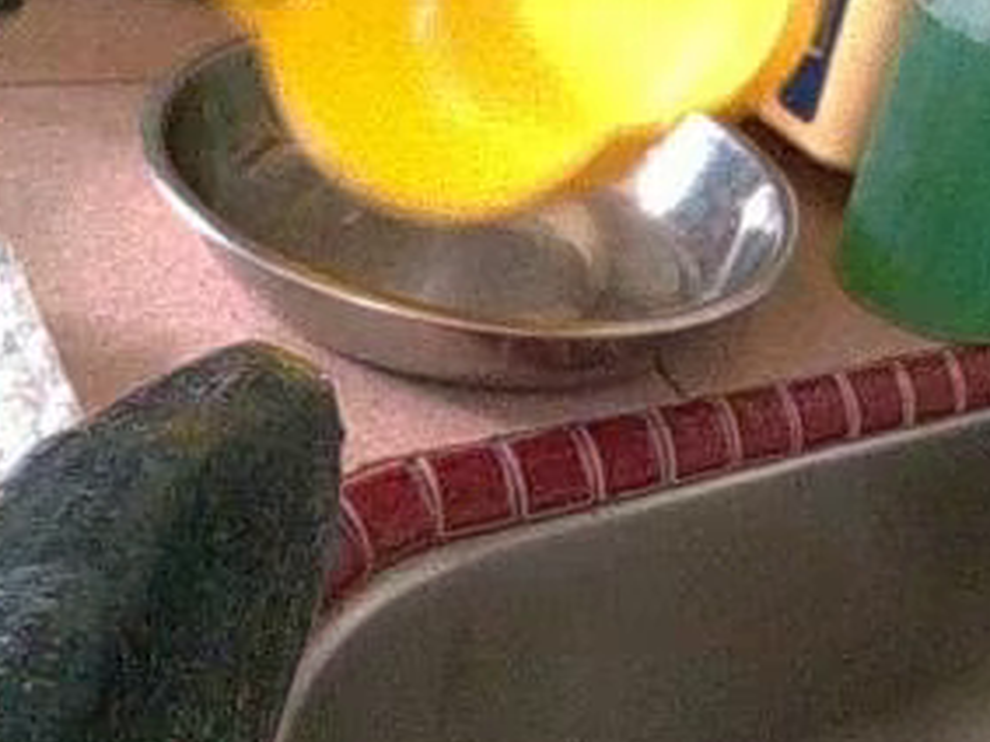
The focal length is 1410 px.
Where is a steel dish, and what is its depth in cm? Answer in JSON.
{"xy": [474, 260], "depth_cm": 37.0}
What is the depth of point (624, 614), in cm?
33.5
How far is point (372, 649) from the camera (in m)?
0.281
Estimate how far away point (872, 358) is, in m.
0.372
